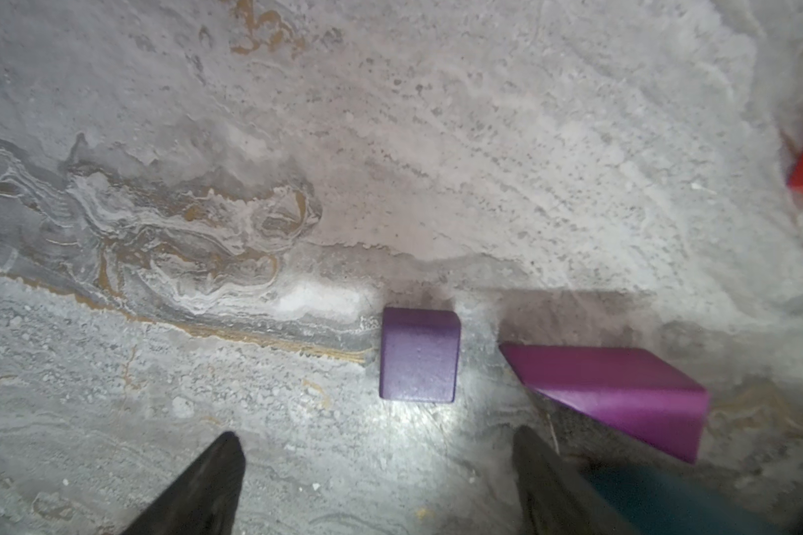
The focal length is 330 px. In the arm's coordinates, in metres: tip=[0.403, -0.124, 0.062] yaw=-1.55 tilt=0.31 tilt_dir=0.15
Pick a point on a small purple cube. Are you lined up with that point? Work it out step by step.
Small purple cube: pixel (419, 356)
Going straight down, the gripper lands at: (380, 384)
Error right in the picture: about 0.014 m
Error up in the picture: about 0.011 m
Picture right, in the arm's axes = (cos(yaw), sin(yaw)) = (cos(-1.55), sin(-1.55)) = (0.021, -1.000)
Picture up, in the arm's axes = (-sin(yaw), cos(yaw)) = (1.000, 0.021)
Move = error right * picture right + error up * picture up = 0.014 * (0.021, -1.000) + 0.011 * (1.000, 0.021) = (0.011, -0.014) m
Target = tip + move = (0.403, -0.124) + (0.011, -0.014) = (0.414, -0.138) m
Distance to move = sqrt(0.011^2 + (-0.014)^2) = 0.018 m
Lined up (within 0.02 m)? 0.018 < 0.02, so yes
